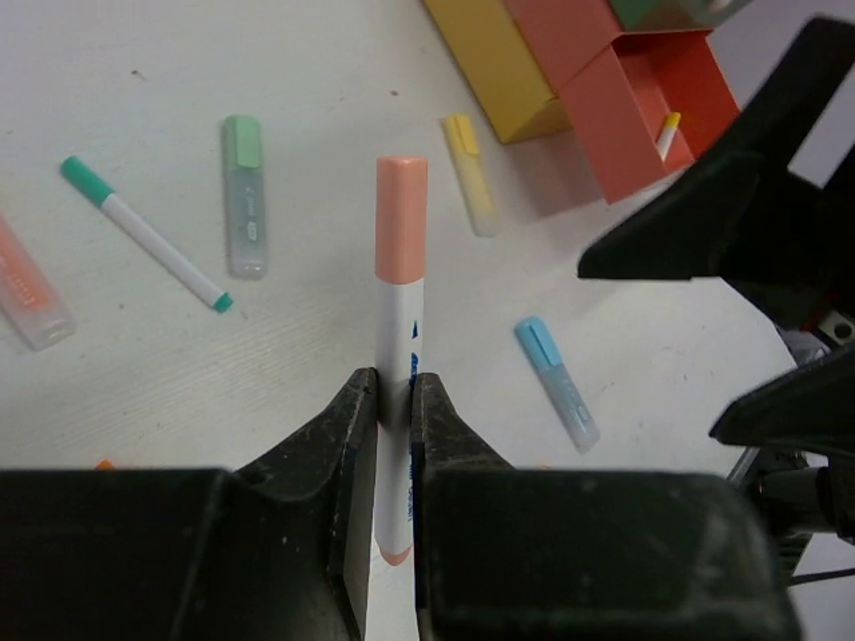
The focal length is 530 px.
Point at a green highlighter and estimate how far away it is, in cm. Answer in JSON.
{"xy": [242, 130], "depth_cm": 35.5}
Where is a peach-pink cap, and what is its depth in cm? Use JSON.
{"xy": [402, 174], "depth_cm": 11.9}
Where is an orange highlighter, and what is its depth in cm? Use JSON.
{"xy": [31, 303], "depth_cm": 26.5}
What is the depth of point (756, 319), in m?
0.665
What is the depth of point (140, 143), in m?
0.333
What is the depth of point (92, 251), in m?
0.299
